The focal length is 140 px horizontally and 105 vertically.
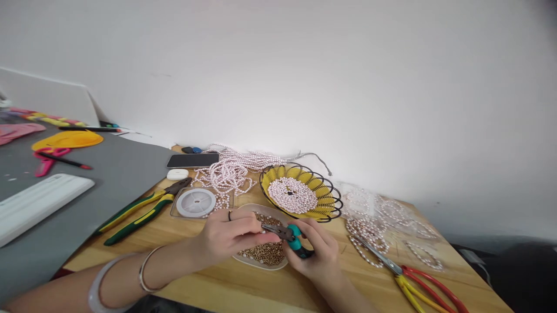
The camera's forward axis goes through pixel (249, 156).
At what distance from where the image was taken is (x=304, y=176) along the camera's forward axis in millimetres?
426

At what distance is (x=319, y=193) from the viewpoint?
0.38m

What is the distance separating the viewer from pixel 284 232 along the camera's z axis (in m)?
0.19

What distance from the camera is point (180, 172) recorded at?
1.198ft

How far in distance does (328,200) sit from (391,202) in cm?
27.4

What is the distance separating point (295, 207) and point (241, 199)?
13.8 cm

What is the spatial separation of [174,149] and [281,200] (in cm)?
40.6

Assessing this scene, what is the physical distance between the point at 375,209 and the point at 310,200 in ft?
0.69

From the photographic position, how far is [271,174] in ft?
1.33

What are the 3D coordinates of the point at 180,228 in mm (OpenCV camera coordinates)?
(-139, 192, 273)

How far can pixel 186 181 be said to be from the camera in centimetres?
34.8

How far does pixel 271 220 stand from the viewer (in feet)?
1.03

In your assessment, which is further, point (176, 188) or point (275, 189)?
point (275, 189)

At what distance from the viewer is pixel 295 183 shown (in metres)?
0.41

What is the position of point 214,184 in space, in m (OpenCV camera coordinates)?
(-0.085, 0.089, 0.338)

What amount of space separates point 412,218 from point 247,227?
572 mm

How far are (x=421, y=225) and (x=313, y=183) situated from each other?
0.35 metres

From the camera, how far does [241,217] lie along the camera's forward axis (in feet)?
0.57

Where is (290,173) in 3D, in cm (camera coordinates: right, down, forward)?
(13.2, 6.8, 43.5)
